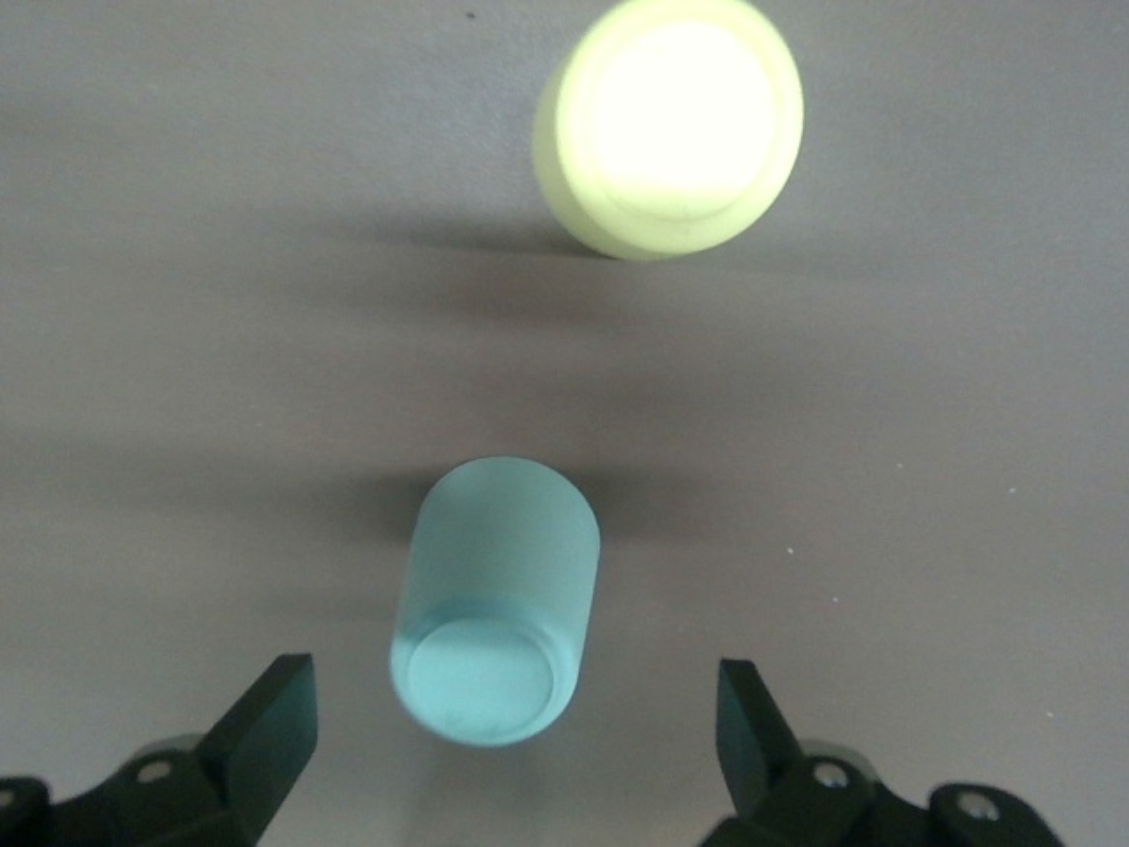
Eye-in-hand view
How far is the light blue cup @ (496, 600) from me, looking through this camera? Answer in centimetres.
approximately 19.5 centimetres
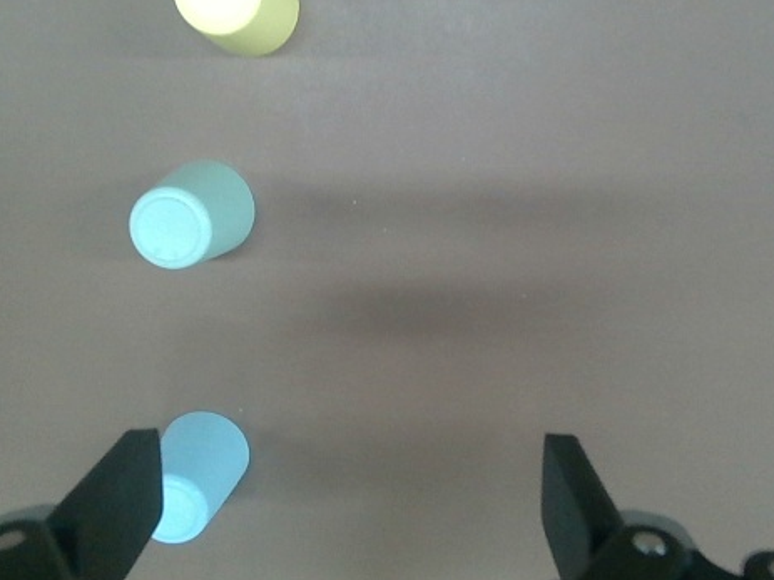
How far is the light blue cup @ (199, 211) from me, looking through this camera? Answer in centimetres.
approximately 42.6 centimetres
